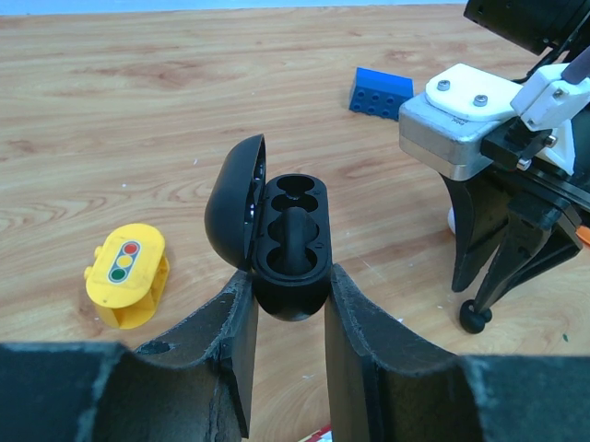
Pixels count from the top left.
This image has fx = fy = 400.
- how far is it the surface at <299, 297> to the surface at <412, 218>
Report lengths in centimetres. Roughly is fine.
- About 27 centimetres
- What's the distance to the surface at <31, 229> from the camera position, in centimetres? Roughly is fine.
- About 29 centimetres
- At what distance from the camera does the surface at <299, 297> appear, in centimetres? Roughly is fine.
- About 11 centimetres
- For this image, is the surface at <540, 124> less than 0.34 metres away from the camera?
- Yes
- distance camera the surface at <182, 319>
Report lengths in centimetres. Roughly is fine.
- About 27 centimetres
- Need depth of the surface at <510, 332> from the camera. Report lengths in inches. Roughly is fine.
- About 12 inches
